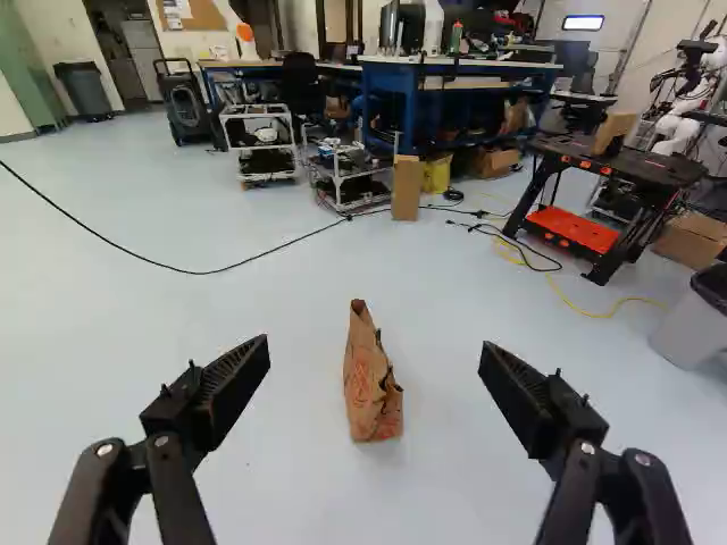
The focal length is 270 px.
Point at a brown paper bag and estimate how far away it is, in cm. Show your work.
Position in the image: (369, 392)
Opposite edges: (363, 300), (378, 440)
Size in the image = sqrt((378 - 363)^2 + (440 - 300)^2) = 141 px
Physical size ≈ 45.7 cm
Distance from the camera = focal length * physical size / size in the image = 270 * 45.7 / 141 = 87.5 cm
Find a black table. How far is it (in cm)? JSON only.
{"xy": [657, 167], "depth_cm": 133.8}
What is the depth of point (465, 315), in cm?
136.7
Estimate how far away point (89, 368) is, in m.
1.107
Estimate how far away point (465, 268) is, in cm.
165.9
